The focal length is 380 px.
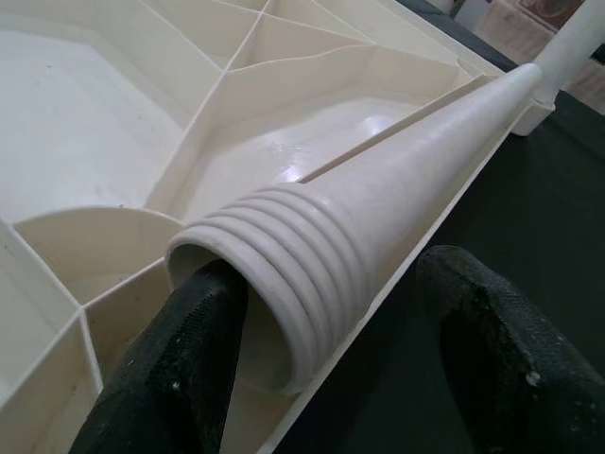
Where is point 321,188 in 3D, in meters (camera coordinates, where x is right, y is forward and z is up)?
(0.006, 0.107, 0.009)

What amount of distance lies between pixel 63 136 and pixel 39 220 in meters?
0.076

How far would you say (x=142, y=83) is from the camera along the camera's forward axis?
0.724ft

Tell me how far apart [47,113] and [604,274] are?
380mm

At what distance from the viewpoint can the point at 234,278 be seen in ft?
0.266

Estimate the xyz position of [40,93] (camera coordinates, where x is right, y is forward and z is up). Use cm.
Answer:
(-12.5, 18.4, 6.2)

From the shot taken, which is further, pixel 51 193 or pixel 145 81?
pixel 145 81

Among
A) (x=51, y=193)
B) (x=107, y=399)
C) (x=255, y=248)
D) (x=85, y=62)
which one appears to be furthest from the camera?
(x=85, y=62)

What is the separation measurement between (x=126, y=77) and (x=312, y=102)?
0.384 feet

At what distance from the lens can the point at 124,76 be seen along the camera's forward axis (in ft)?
0.720

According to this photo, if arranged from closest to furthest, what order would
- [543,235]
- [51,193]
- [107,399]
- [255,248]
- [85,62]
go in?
[107,399], [255,248], [51,193], [85,62], [543,235]

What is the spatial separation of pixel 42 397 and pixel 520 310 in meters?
0.102

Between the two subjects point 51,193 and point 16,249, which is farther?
point 51,193

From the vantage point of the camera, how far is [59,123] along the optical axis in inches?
6.91

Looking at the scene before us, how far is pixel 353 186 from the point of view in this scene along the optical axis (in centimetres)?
11.4

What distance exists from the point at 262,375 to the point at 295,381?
0.012 metres

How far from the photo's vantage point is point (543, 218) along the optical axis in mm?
316

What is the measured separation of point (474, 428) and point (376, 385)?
74 millimetres

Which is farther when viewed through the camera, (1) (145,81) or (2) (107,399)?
(1) (145,81)

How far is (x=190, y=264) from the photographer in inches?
3.68

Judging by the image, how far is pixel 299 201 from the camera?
9.7 centimetres

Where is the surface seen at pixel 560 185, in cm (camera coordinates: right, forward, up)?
(25.7, 38.0, 3.6)

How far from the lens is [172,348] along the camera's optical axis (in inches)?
2.47
